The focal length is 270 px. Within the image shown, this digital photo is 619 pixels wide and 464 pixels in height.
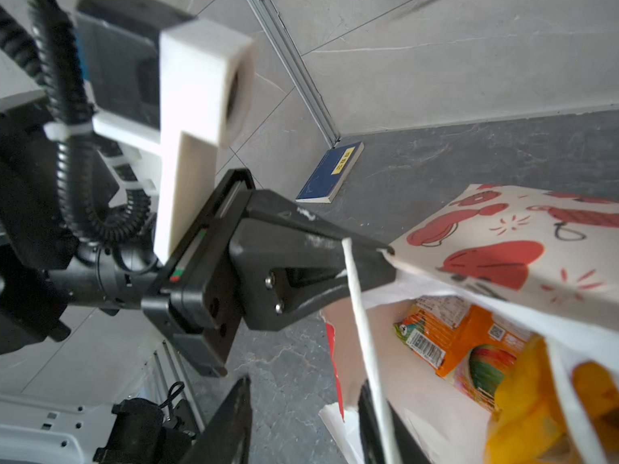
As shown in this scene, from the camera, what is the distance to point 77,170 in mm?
99

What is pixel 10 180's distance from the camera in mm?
118

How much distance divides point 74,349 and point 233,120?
2.389ft

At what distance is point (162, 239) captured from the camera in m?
0.114

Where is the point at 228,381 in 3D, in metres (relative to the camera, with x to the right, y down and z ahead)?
(-0.146, 0.253, 0.482)

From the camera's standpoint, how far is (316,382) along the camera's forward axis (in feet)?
1.278

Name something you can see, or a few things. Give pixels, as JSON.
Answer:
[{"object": "orange snack packet", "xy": [460, 341]}, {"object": "cord handle", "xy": [359, 312]}]

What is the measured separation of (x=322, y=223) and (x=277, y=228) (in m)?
0.024

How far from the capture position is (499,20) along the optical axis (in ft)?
1.404

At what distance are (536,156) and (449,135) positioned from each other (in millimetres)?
169

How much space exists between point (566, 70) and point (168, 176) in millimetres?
590

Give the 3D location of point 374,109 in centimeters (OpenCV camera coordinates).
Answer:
(16.8, -30.0, 71.5)

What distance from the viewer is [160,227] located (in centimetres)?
11.1

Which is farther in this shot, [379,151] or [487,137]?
[379,151]

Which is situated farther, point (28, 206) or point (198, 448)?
point (28, 206)

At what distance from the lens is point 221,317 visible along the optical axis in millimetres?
116

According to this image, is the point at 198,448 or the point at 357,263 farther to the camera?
the point at 357,263

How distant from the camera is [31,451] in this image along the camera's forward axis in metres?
0.296
